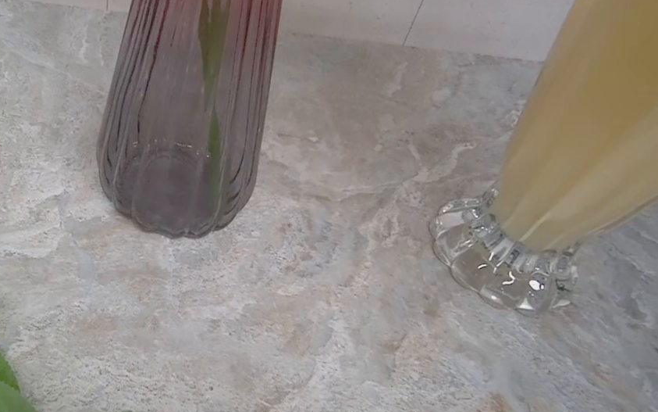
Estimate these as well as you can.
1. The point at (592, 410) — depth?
13.0 inches
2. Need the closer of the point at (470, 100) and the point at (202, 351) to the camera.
The point at (202, 351)
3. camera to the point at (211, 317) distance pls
10.9 inches
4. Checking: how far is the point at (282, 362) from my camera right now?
10.8 inches
